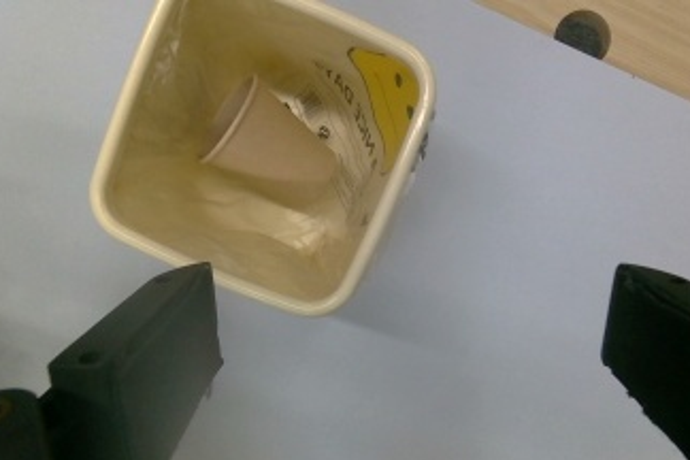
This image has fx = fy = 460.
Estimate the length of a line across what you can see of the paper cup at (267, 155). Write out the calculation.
True size ≈ 10.0 cm
Edges: (219, 109), (313, 199)
Apparent size = √((313 − 219)² + (199 − 109)²) = 130 px
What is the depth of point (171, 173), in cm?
32.5
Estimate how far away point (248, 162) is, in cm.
31.4
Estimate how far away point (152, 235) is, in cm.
27.3
